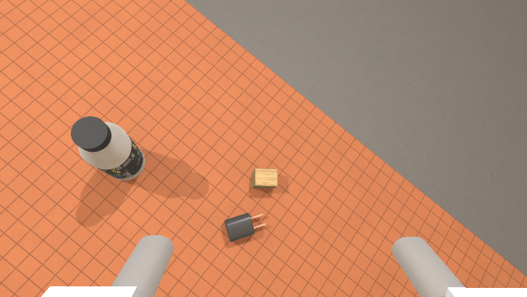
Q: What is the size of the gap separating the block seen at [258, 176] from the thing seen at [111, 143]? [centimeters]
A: Approximately 14.3 cm
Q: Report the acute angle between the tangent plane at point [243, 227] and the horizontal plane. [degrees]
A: Approximately 1 degree
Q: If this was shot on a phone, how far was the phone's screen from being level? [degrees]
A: Approximately 17 degrees
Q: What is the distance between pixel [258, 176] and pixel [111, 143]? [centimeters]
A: Approximately 18.1 cm
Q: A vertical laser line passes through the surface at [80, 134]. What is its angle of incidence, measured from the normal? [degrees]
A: Approximately 0 degrees
